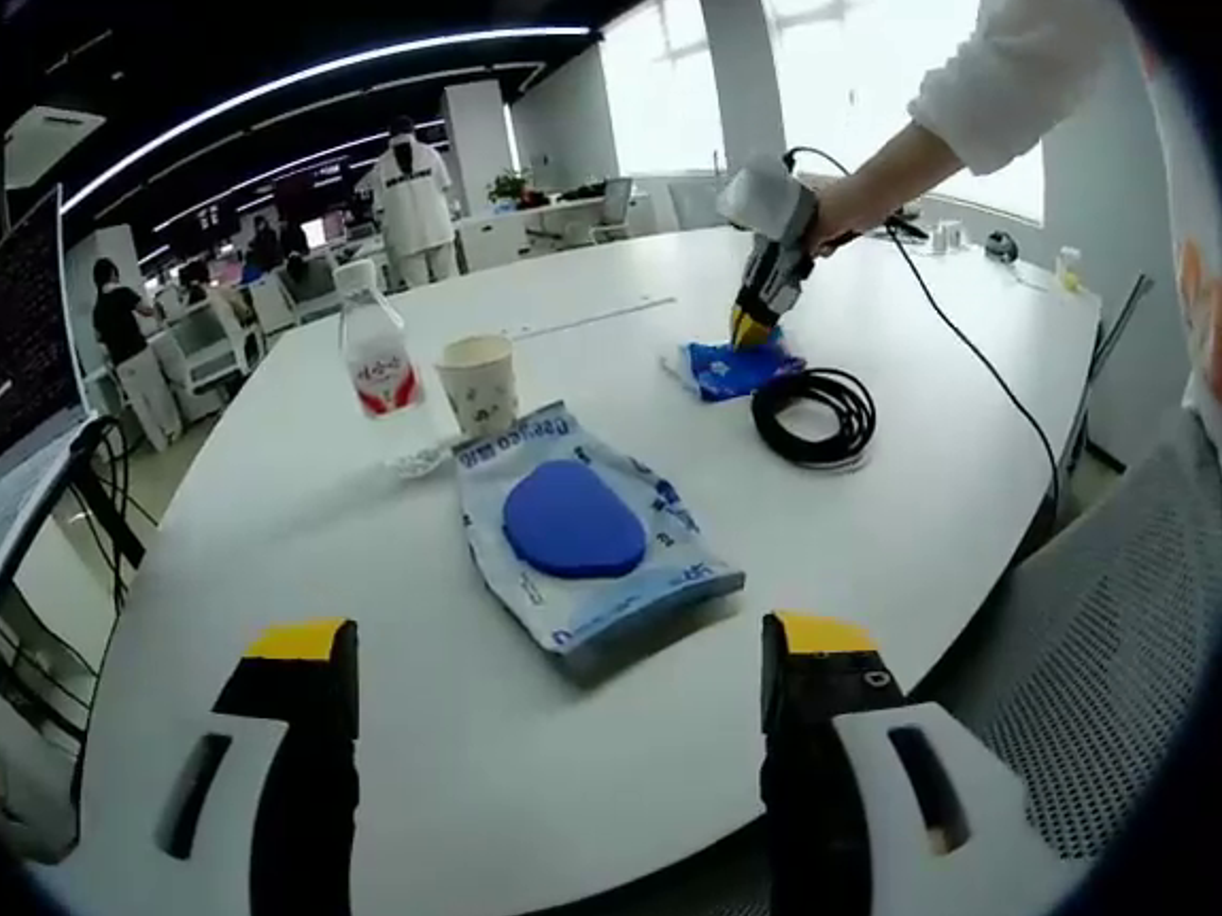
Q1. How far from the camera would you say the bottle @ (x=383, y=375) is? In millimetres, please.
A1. ~303 mm

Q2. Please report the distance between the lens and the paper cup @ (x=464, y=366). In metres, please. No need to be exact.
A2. ~0.33 m

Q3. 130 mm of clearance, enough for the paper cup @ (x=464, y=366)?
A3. yes

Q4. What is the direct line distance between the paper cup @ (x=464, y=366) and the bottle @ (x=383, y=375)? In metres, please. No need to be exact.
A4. ~0.06 m

